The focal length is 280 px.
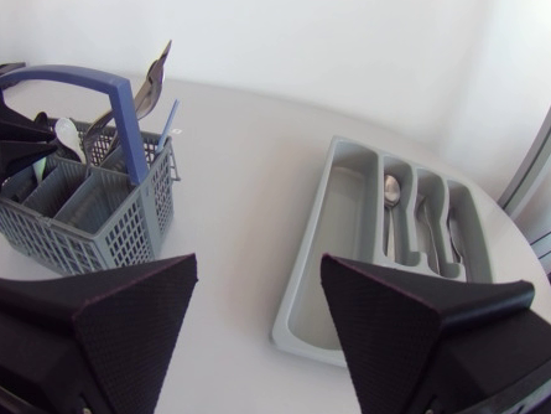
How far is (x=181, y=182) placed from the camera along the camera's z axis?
0.407 m

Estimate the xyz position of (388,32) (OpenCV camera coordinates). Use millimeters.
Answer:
(277, -410, 542)

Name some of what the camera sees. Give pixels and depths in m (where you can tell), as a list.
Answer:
- spoon [391, 191]: 0.443 m
- basket [76, 227]
- organizer [336, 252]

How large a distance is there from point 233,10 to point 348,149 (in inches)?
18.20

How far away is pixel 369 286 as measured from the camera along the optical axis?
0.077 m

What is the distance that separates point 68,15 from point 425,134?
121.0 centimetres

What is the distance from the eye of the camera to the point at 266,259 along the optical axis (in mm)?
334

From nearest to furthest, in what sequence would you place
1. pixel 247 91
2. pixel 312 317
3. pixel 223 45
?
pixel 312 317, pixel 223 45, pixel 247 91

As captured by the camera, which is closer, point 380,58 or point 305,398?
point 305,398

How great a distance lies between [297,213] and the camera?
1.316ft

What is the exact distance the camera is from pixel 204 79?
2.338ft

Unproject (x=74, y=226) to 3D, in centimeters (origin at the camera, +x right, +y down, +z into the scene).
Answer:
(-18.7, 2.1, 21.6)

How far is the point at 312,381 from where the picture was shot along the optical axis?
0.772 feet

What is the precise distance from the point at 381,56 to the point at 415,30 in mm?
115

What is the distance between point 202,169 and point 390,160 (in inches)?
12.47

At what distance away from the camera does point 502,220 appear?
48.5 cm

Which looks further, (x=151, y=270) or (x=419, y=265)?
(x=419, y=265)

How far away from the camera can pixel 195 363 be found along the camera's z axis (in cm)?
23.0
